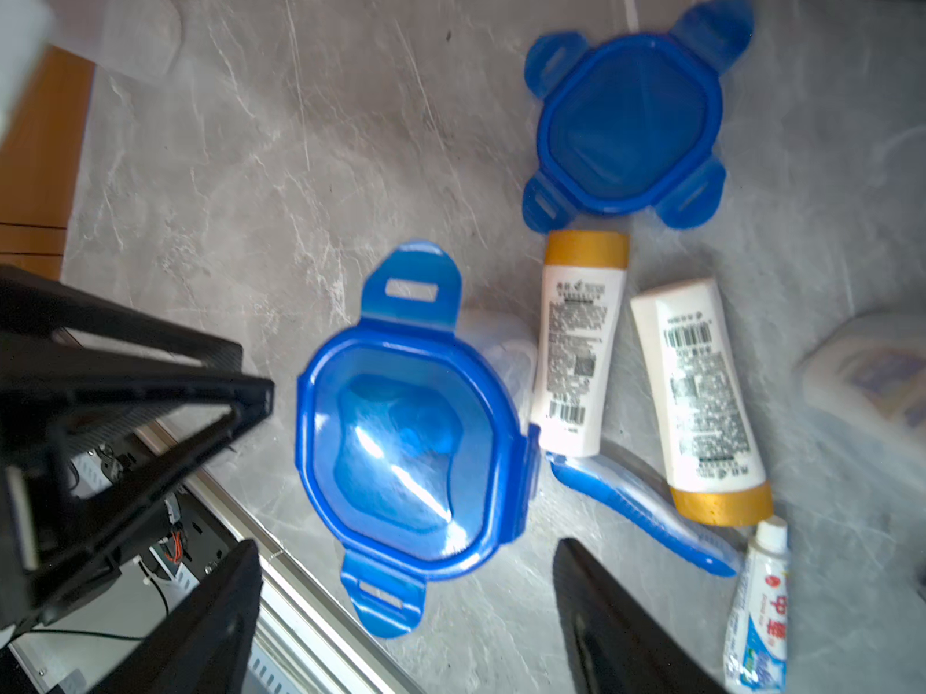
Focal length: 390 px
The sideways correction needed to align the end effector with the toothpaste tube at pixel (760,608) is 18.5 cm right.
Measured at the fingertips, my distance to the blue lid at pixel (413,451) is 3.5 cm.
For the fingertips to be even with the toothpaste tube at pixel (760,608), the arm must advance 6.3 cm.
